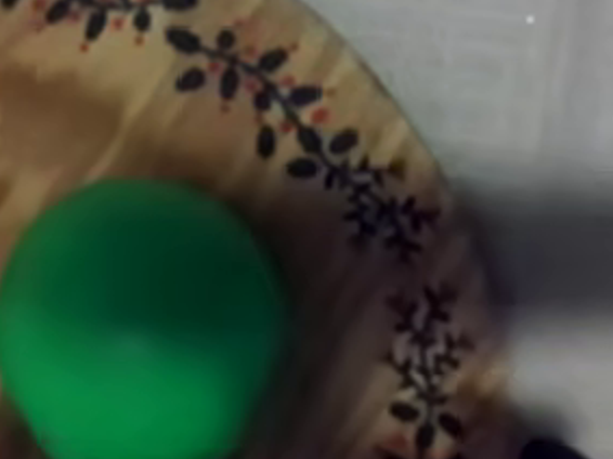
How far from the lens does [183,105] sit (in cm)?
20.9

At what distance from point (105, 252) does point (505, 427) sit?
0.11m

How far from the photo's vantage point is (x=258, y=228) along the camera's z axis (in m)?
0.21

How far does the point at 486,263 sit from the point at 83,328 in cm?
10.6

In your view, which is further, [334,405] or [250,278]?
[334,405]

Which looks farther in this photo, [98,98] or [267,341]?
[98,98]

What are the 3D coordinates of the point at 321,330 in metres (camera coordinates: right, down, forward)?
(0.004, 0.025, 0.212)

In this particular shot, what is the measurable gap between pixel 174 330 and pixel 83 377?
0.81 inches

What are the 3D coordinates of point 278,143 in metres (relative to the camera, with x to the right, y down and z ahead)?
(-0.007, -0.021, 0.207)

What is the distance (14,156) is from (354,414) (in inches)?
4.52

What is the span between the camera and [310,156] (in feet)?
0.68

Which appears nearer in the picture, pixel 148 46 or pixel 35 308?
pixel 35 308

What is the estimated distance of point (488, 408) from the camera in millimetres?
206

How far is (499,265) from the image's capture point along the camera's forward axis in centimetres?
21.4

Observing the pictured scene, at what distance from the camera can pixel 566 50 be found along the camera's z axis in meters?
0.21

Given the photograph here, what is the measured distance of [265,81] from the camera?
0.21 m

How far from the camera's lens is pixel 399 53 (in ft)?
0.69

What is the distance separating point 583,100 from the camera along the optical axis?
210mm

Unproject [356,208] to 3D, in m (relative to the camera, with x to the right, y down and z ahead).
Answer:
(0.012, -0.005, 0.206)

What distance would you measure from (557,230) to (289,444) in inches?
3.56

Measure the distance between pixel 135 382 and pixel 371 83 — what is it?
9.2cm
